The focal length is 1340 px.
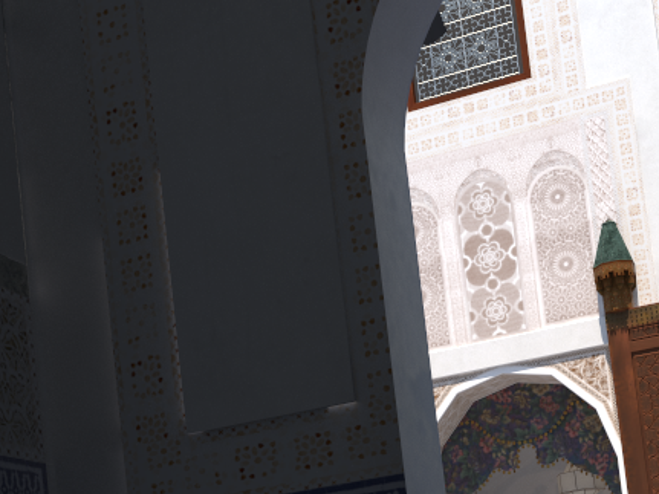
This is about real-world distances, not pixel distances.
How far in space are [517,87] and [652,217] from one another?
0.96 m

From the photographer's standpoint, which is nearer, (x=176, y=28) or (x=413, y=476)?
(x=413, y=476)

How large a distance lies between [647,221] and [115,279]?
483 cm

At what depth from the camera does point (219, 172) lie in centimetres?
195

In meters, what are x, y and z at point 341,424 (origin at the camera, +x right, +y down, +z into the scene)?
(0.02, 0.23, 1.79)

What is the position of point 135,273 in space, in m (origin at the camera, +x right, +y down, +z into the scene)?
(-0.28, 0.04, 1.97)

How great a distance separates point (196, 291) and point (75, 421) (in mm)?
271

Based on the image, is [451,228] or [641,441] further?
[451,228]

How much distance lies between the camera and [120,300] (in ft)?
6.48

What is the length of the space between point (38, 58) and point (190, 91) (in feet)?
0.94

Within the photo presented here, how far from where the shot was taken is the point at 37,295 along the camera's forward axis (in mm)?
2051

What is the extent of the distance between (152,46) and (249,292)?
0.40m

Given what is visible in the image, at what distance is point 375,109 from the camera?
1761mm

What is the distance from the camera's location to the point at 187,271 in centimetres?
193

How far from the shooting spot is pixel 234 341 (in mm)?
1874

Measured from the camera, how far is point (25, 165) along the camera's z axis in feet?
6.94

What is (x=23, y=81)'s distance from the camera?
2.15 metres

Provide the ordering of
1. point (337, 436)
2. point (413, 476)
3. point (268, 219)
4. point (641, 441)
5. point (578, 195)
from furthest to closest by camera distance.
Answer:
point (578, 195), point (641, 441), point (268, 219), point (337, 436), point (413, 476)

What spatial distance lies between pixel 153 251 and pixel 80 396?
0.24 m

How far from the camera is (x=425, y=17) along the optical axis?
1.86 m

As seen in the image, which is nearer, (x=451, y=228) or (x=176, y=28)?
(x=176, y=28)

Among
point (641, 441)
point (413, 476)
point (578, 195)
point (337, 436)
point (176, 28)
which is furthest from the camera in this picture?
point (578, 195)

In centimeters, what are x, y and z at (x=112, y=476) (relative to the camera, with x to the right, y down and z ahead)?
(-31, 32, 193)
